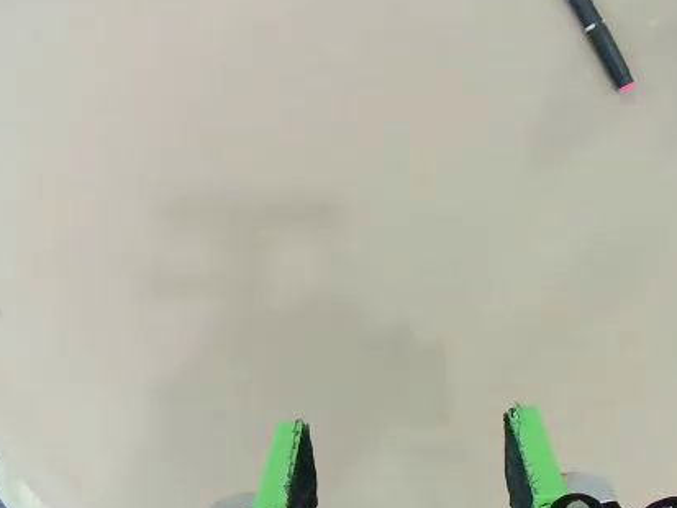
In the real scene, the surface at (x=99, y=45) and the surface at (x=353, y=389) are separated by eight inches, point to point.
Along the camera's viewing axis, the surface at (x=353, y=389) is eleven inches out.
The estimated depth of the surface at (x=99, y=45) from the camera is eleven inches.
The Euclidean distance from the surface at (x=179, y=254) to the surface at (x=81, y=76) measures four inches.
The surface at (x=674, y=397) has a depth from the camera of eleven inches.
